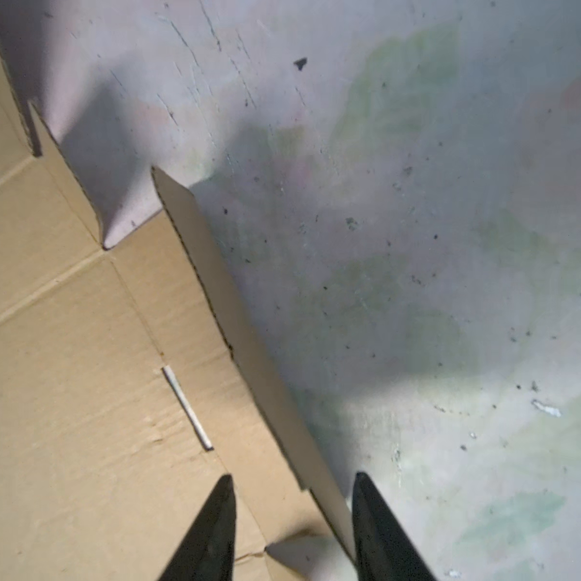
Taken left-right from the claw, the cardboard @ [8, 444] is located 5.2 inches to the left.
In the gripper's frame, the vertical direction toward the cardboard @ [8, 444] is down.
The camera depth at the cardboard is 6.0 inches.
